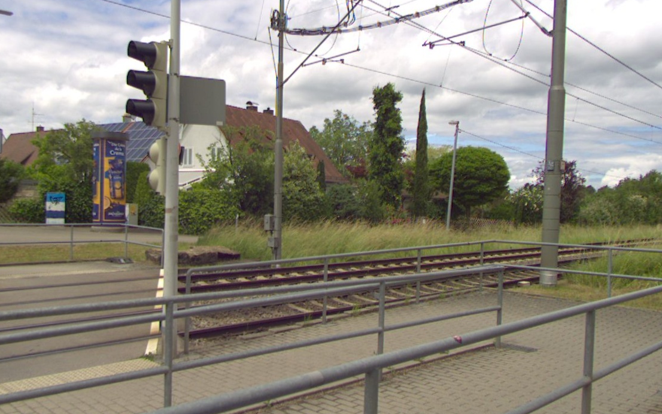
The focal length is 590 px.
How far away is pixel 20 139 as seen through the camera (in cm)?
6808

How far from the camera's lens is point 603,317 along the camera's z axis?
8.93 metres

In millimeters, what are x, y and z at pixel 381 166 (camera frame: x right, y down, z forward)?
(2941, -2330, 36660)

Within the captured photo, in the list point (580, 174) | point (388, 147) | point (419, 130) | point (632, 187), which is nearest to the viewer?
point (388, 147)

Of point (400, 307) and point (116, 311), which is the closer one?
point (116, 311)

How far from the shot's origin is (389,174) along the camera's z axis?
36636mm

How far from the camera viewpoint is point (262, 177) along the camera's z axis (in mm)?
27210

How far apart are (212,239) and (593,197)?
5626 cm

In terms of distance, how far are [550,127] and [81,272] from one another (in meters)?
10.5

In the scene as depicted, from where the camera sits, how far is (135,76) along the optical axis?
5.78 m

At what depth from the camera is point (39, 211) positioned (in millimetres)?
24919

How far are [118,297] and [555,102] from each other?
9.62 metres

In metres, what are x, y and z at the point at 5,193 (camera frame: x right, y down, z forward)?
(-14.92, -0.61, 25.54)

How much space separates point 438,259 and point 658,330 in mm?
13079

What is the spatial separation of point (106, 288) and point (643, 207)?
229 feet

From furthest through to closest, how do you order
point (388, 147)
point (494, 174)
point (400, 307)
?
point (494, 174) → point (388, 147) → point (400, 307)

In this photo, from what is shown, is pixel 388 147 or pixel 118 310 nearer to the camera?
pixel 118 310

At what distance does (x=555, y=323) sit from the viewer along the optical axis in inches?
332

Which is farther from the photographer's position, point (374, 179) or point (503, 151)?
point (503, 151)

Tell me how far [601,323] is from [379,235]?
1579cm

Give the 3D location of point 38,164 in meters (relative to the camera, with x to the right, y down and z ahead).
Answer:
(-21.37, -3.00, 40.96)

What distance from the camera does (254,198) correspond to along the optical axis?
27.6m

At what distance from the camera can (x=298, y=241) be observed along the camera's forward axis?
2169cm
